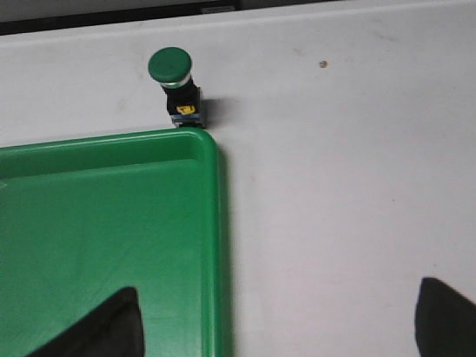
Left or right of the gripper: the green cap?
left

how much left or right till im lined up with the green tray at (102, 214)
Measure in metres. Number only. Positive means left.
+0.161

Looking at the wrist camera feed, what's the up/down separation between the green cap and the gripper's pointing line in metres? Number only. Use signs: + is down.
-0.051

Is the gripper going to be short of the green cap even after moving 0.1 m in the direction it points?
Yes.

